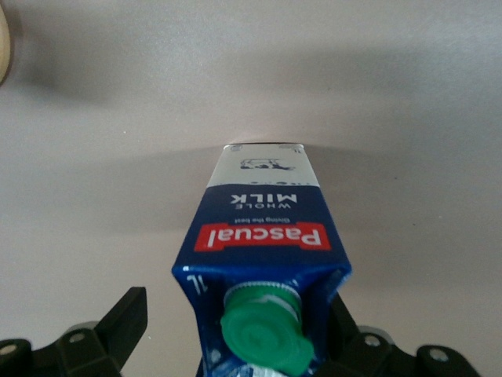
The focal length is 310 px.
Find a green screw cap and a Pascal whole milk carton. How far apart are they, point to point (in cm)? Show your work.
Green screw cap: at (262, 318), depth ≈ 10.6 cm
Pascal whole milk carton: at (260, 269), depth ≈ 11.4 cm
Gap in the image plane ≈ 1.5 cm
Depth gap = 11.4 − 10.6 = 0.8 cm
Distance = √(gap in the image plane² + depth gap²) = √(1.5² + 0.8²) = 1.7 cm
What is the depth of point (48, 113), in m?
0.283
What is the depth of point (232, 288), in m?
0.116
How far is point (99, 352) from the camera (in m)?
0.094
